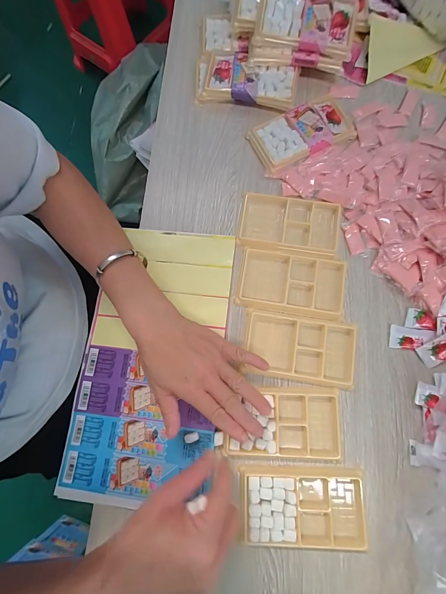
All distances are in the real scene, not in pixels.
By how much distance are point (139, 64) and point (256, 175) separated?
0.92 metres

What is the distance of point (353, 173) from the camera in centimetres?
39.0

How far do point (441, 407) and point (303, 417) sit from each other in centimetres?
15.3

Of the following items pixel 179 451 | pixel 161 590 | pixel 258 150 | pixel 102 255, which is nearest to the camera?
pixel 161 590

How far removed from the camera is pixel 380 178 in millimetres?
385

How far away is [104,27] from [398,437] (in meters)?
1.46

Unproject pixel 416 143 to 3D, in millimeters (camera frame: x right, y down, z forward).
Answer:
(276, -218, 403)

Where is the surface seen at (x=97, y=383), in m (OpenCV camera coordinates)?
(-0.155, 0.107, 0.351)

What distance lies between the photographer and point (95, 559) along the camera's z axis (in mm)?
227

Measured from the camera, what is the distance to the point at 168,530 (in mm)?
225

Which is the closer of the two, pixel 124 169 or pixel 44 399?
pixel 44 399

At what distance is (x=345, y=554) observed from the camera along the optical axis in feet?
0.99

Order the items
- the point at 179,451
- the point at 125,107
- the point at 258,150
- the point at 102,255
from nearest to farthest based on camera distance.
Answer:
the point at 102,255 → the point at 179,451 → the point at 258,150 → the point at 125,107

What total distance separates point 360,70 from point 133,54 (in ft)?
3.06

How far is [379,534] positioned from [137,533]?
257mm

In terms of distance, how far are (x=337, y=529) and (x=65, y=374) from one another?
1.167 feet

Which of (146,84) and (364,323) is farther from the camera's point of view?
(146,84)

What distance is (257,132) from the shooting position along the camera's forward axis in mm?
404

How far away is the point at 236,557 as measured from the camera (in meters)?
0.30

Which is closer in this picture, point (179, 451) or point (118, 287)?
point (118, 287)

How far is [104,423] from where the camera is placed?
1.120ft

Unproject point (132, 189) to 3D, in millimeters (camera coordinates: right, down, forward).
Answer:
(-329, -393, 1033)

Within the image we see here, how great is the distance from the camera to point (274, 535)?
0.30 meters
